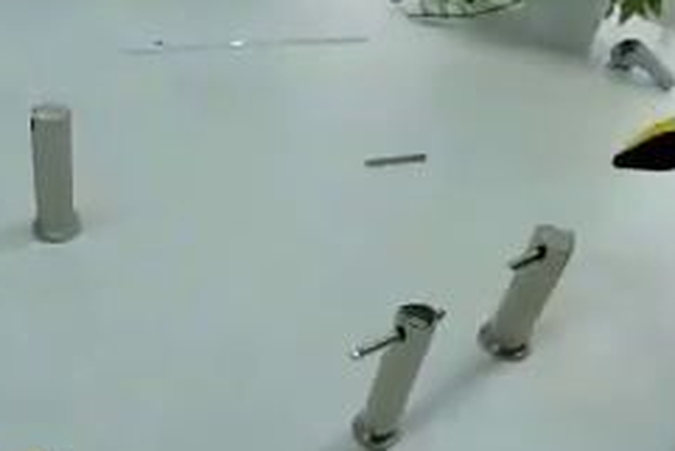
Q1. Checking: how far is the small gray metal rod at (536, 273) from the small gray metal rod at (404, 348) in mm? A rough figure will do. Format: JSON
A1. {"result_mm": 89}

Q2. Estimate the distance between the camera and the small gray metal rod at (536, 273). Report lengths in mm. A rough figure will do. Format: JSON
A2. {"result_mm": 252}

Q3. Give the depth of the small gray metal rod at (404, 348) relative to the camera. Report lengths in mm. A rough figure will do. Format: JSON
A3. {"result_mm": 189}

